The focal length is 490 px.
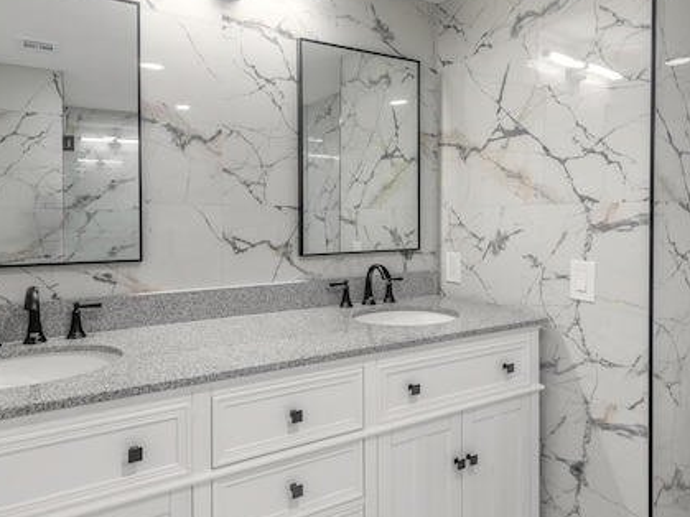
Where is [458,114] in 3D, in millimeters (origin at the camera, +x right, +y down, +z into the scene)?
(525, -675, 2282)

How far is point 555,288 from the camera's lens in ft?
6.31

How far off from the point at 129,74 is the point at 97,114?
0.59 ft

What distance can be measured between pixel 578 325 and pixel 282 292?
111cm

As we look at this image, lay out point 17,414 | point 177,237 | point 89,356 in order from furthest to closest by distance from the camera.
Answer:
point 177,237
point 89,356
point 17,414

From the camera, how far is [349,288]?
2.17 metres

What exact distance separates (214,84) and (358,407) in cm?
125

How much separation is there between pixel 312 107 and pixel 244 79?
304mm

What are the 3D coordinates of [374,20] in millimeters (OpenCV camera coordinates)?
(133, -1083, 2178)

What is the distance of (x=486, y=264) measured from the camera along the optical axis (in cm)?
219

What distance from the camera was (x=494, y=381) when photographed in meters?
1.80

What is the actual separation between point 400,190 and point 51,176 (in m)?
1.42

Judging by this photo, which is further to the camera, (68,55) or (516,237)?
(516,237)

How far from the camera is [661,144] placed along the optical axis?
1.63 meters

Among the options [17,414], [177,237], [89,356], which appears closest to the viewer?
[17,414]

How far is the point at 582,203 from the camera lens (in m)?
1.81

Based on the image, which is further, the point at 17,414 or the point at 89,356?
the point at 89,356

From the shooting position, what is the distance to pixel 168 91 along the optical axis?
172 centimetres

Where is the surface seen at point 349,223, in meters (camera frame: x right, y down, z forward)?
(0.02, -0.16, 2.16)

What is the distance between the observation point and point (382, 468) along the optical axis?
156 cm

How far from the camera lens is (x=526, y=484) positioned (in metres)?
1.91

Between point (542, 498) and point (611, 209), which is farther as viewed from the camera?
point (542, 498)

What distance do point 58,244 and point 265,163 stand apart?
0.79 meters
